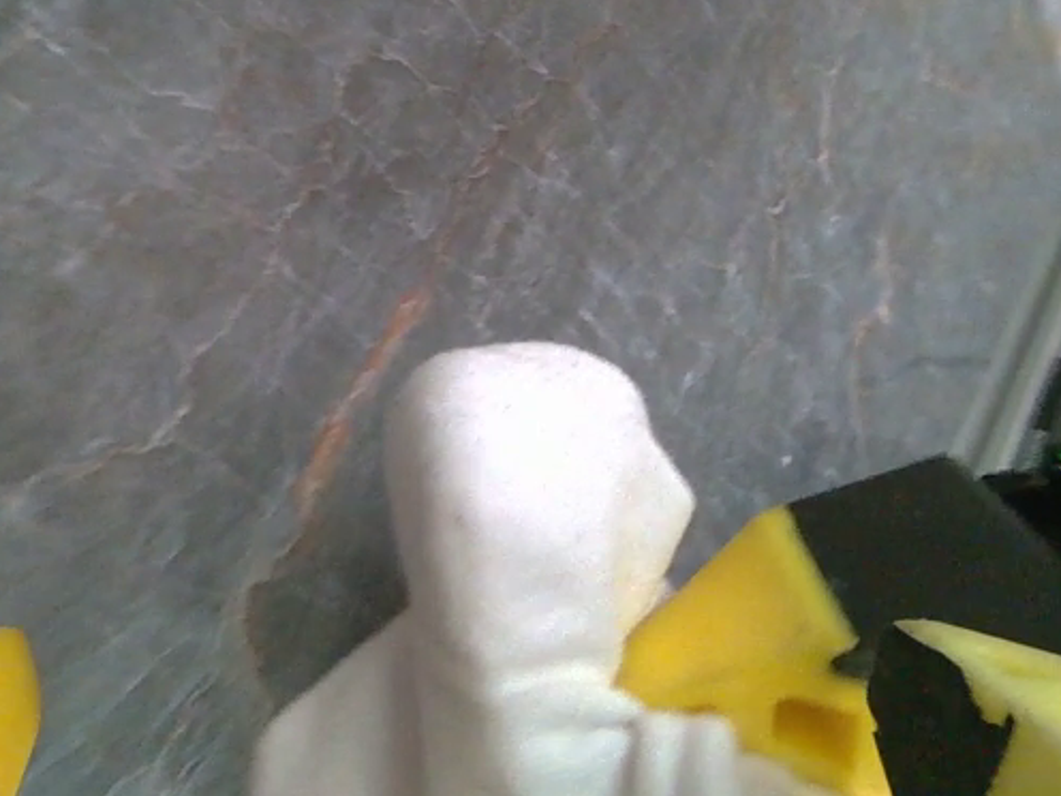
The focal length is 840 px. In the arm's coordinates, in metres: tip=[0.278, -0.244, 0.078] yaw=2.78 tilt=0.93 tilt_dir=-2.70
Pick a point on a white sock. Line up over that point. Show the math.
White sock: at (516, 527)
Spot straight below the gripper: (186, 609)
Offset right in the image ≈ 0.022 m
Offset up in the image ≈ 0.015 m
Image right, in the arm's axes = (cos(yaw), sin(yaw)) = (cos(2.78), sin(2.78)) = (-0.935, 0.354)
Image up, in the arm's axes = (-sin(yaw), cos(yaw)) = (-0.354, -0.935)
Move = offset right × image right + offset up × image up = 0.022 × (-0.935, 0.354) + 0.015 × (-0.354, -0.935) = (-0.026, -0.006) m
New position = tip + move = (0.278, -0.244) + (-0.026, -0.006) = (0.252, -0.250) m
Distance to move = √((-0.026)² + (-0.006)²) = 0.027 m
Lined up already (within 0.02 m)? 0.027 ≥ 0.02, so no
